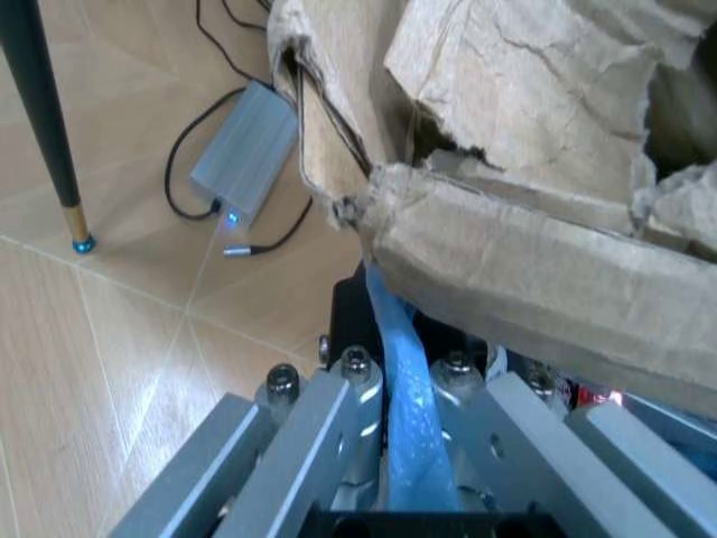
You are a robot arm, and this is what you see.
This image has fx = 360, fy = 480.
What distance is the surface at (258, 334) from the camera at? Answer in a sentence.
The estimated depth of the surface at (258, 334) from the camera is 68.1 centimeters.
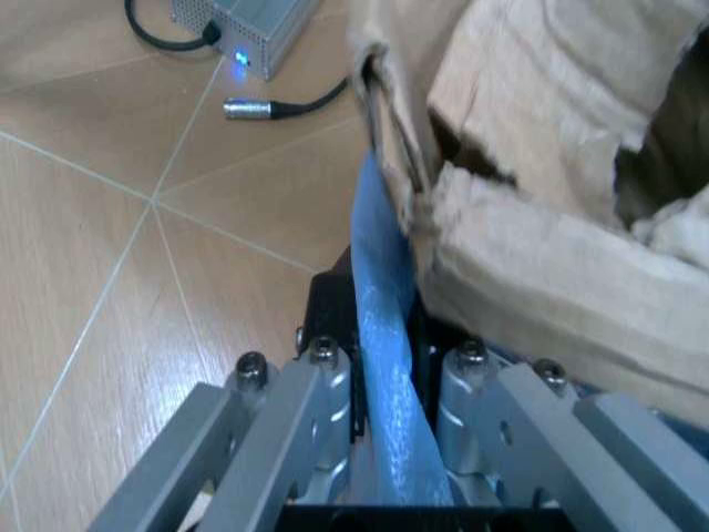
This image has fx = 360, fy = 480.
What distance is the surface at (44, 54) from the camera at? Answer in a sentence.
The estimated depth of the surface at (44, 54) from the camera is 37.3 centimeters.
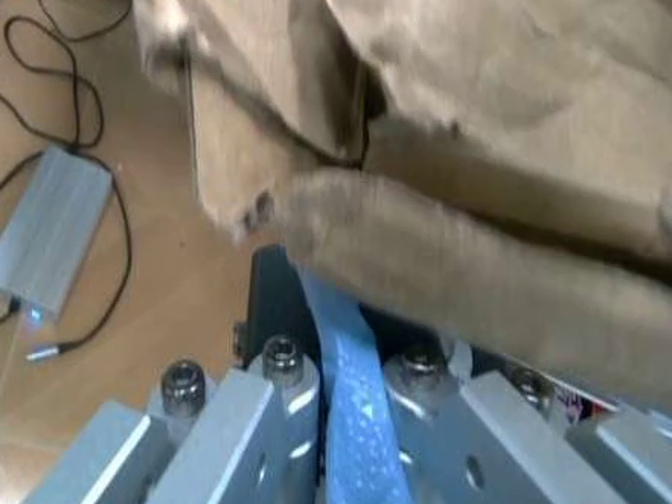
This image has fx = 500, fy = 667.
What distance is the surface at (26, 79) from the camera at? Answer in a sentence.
The estimated depth of the surface at (26, 79) from the camera is 99.2 centimeters.
